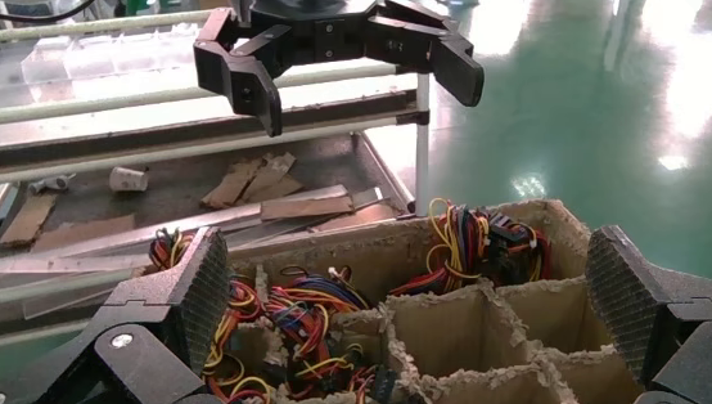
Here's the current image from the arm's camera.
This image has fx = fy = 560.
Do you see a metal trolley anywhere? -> Yes
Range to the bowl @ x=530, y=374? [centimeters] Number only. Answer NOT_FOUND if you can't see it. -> NOT_FOUND
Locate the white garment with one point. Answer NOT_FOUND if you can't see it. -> NOT_FOUND
